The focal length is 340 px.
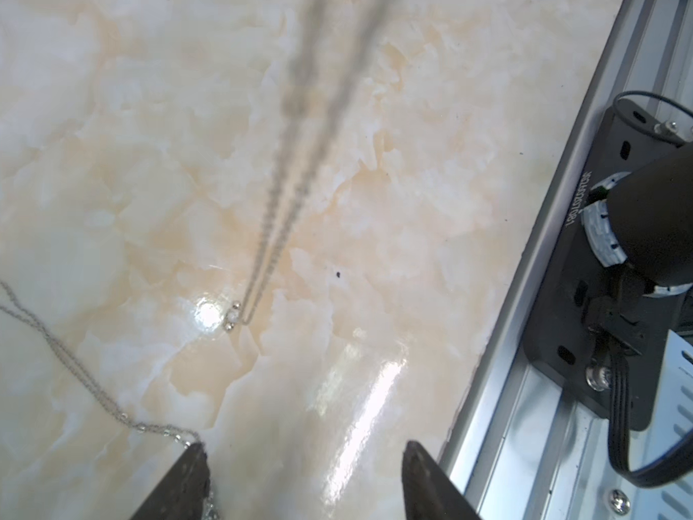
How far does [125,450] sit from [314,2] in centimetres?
24.8

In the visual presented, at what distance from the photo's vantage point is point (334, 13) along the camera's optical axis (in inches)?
8.66

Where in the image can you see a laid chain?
[42,331]

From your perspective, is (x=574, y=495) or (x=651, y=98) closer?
(x=574, y=495)

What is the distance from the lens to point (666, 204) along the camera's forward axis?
18.5 cm

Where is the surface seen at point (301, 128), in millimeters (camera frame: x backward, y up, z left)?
(-187, 67, 26)

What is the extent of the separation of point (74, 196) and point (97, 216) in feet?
0.04

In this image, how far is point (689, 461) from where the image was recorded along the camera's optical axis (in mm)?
137

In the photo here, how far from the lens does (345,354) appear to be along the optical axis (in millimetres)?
158

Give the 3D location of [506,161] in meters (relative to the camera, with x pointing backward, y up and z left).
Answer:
(-0.225, 0.056, -0.096)

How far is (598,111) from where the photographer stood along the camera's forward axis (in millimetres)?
268

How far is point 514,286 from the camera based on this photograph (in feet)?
0.65

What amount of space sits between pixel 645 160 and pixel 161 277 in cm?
30.2

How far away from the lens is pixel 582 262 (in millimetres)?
206

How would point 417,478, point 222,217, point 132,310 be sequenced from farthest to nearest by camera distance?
point 222,217, point 132,310, point 417,478

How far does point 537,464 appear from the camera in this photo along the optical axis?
0.567ft

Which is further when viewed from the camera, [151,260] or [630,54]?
[630,54]

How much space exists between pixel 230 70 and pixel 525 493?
0.809 feet
